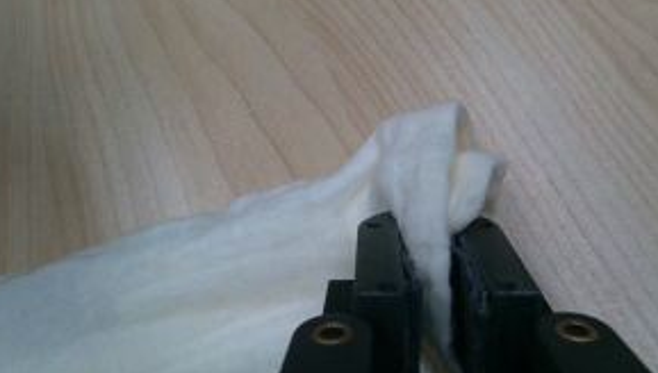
Range to the surface at (563, 155)?
around 118 millimeters
In this picture, how far from the camera is the cloth at (133, 333)?
around 99 millimeters
What's the camera's distance to the surface at (260, 233)?
around 104 millimeters
Looking at this photo, what's the depth of the surface at (401, 32)?
around 148 millimeters
Which one is farther, camera-wise: the surface at (299, 367) or the surface at (294, 217)?
the surface at (294, 217)
What's the depth to the surface at (461, 55)?
around 140 millimeters
